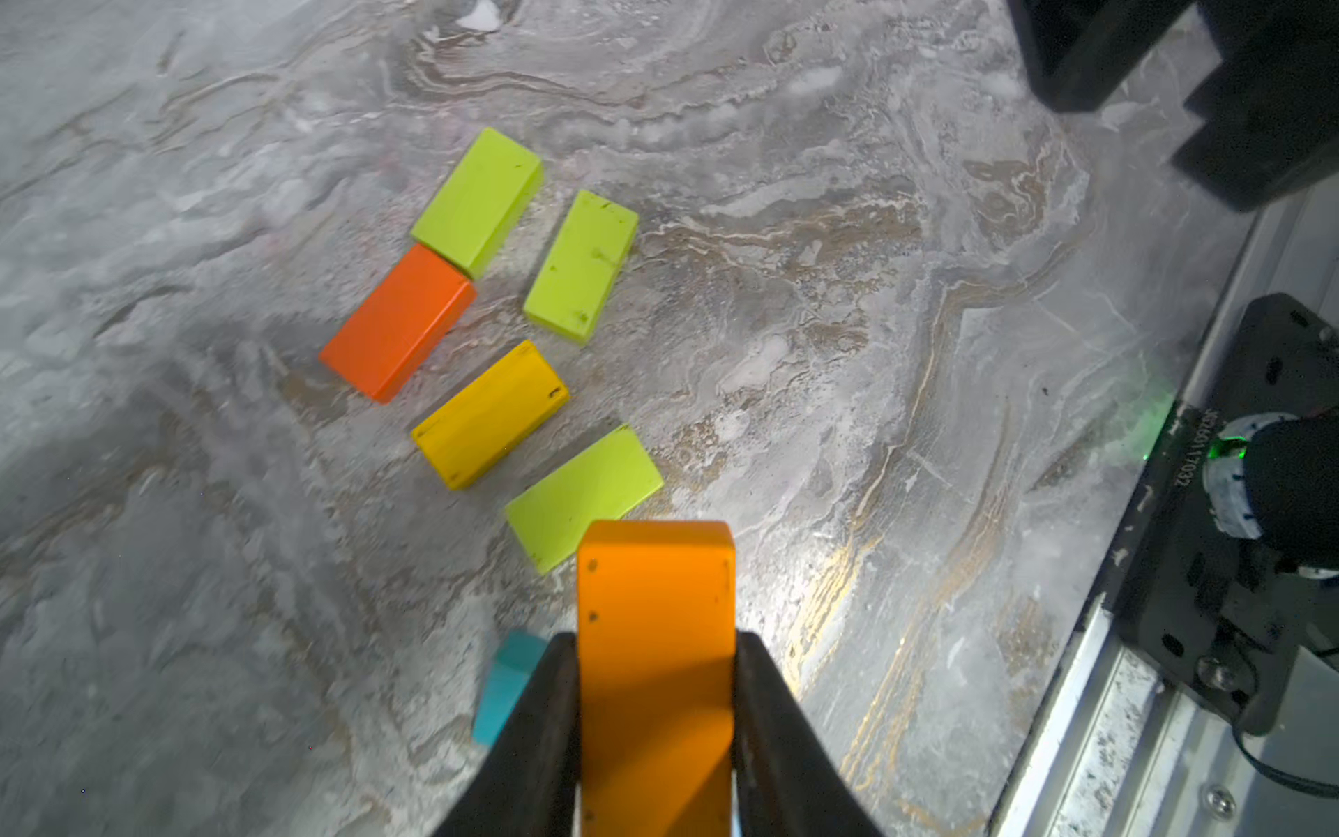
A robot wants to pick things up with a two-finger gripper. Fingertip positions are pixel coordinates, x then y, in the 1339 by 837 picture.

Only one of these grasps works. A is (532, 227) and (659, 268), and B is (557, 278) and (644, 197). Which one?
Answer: A

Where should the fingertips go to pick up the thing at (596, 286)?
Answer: [[534, 249], [637, 298]]

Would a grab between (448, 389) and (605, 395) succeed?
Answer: No

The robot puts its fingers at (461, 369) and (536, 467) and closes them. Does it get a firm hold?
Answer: Yes

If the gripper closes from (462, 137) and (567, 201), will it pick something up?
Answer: No

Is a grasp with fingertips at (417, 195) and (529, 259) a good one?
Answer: Yes

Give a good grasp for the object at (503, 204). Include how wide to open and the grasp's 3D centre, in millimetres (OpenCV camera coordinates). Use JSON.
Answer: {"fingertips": [[396, 236], [501, 303]], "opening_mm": 55, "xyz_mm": [-94, -53, 210]}

